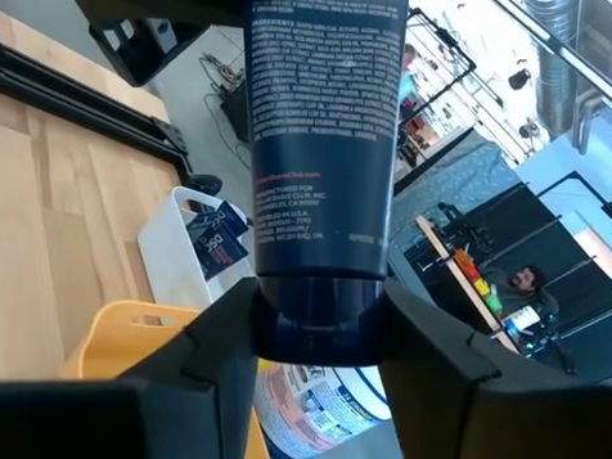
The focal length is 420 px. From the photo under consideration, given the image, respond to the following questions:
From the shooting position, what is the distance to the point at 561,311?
3396 millimetres

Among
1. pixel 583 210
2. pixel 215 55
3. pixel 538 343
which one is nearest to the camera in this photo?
pixel 538 343

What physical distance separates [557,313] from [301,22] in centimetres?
391.6

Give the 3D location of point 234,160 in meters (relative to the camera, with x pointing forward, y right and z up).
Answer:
(3.231, -0.562, 0.542)

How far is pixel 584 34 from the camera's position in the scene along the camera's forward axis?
367.8cm

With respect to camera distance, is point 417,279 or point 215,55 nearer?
point 417,279

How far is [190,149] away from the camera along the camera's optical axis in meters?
2.758

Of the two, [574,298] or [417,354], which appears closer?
[417,354]

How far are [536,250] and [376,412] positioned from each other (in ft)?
11.877

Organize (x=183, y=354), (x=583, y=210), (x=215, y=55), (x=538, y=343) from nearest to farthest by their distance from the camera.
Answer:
(x=183, y=354)
(x=538, y=343)
(x=583, y=210)
(x=215, y=55)

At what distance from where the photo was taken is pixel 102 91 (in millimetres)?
626

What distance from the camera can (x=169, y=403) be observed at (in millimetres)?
42

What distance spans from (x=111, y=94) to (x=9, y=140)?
0.240 meters

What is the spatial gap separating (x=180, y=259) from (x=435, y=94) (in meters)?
3.772

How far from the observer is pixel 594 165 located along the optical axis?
11.880 ft

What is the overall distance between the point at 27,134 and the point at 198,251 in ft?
0.787

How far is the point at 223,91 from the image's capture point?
3.940m

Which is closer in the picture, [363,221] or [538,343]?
[363,221]

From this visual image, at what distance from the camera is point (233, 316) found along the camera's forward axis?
8.0cm

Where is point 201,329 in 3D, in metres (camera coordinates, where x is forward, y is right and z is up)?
(0.074, -0.019, -0.018)

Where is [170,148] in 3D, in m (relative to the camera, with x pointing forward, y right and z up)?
(0.673, -0.224, 0.133)

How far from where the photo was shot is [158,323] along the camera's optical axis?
1.243 feet

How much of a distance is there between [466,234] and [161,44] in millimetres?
3666
